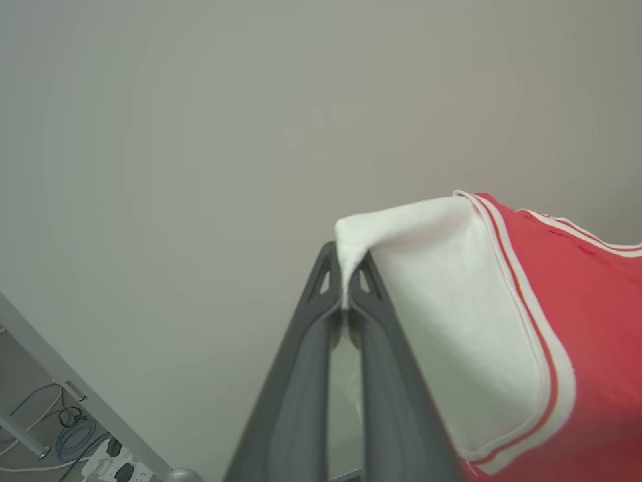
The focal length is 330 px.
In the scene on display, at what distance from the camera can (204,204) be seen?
0.302m

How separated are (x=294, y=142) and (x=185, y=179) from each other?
0.103m

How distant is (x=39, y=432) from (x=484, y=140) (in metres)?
1.401

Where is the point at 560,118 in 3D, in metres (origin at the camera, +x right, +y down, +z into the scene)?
(0.233, -0.119, 0.301)

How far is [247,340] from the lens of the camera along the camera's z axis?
1.222 ft

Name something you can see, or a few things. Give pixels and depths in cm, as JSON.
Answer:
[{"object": "pale grey tabletop", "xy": [171, 134], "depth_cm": 27.5}, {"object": "power strip", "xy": [114, 462], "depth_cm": 77.5}]

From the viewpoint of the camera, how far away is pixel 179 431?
0.424m

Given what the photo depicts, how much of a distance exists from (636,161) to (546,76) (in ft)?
0.512

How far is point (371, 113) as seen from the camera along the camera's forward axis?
11.13 inches

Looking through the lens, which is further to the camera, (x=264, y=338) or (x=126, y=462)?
(x=126, y=462)

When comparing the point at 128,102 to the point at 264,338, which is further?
the point at 264,338

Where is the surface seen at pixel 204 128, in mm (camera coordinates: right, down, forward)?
(-99, -96, 275)

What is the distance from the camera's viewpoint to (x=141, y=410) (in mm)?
403

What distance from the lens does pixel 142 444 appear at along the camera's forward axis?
429 mm

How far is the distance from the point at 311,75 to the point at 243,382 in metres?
0.347

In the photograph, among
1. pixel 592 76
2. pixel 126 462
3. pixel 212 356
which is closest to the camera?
pixel 592 76

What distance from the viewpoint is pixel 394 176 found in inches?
12.17

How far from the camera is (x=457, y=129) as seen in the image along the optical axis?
0.970ft
